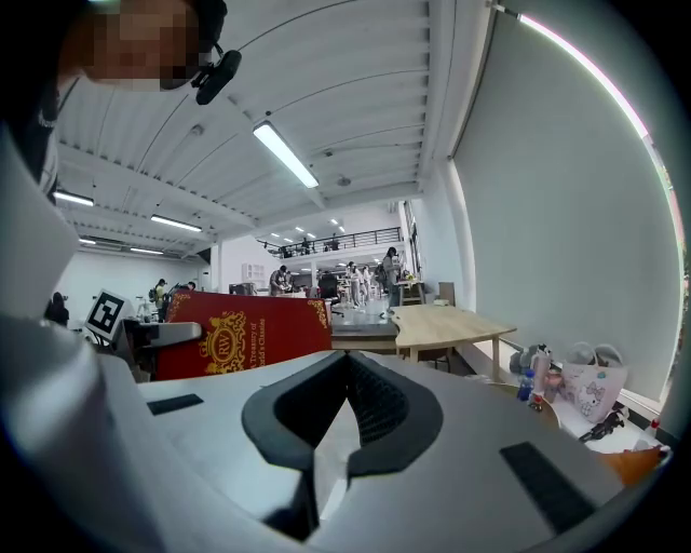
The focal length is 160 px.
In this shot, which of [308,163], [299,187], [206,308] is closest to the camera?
[206,308]

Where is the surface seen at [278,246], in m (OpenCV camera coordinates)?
(-2.326, -0.819, 5.355)

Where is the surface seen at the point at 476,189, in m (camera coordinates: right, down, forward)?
(1.338, -0.826, 1.295)

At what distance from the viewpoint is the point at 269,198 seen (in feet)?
9.673

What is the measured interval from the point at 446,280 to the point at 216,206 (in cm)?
443.8

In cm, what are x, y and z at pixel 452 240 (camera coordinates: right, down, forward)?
(130.4, -36.6, 175.3)

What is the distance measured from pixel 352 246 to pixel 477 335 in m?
4.819

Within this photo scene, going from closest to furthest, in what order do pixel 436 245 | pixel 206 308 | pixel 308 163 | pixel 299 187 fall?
pixel 206 308 → pixel 308 163 → pixel 436 245 → pixel 299 187

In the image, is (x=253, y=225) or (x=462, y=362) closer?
(x=462, y=362)

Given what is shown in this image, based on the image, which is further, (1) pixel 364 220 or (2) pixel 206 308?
(1) pixel 364 220

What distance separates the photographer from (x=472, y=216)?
4.894 feet

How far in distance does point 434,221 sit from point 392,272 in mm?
1351

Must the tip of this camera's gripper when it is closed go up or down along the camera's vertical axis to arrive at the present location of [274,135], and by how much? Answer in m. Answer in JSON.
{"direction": "up", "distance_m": 1.345}

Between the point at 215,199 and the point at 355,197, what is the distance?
2.813 meters

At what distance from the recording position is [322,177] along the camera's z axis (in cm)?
249.9

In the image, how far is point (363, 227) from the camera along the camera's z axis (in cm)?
527.0

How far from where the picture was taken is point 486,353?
1.064m

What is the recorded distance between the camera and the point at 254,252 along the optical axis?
491.3 centimetres

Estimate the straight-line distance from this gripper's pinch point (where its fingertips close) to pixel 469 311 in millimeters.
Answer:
1764

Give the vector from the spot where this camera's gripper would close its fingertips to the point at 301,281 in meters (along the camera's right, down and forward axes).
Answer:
(-1.486, 0.318, 5.344)

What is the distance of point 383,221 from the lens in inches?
200.56

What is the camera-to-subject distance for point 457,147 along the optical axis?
140.8 centimetres

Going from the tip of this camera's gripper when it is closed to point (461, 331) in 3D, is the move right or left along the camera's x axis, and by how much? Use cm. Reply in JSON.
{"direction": "right", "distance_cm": 77.6}

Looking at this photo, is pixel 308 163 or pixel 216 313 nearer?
pixel 216 313

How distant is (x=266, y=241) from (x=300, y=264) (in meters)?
1.426

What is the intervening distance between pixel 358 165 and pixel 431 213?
4.636 ft

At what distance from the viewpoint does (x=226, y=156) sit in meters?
1.630
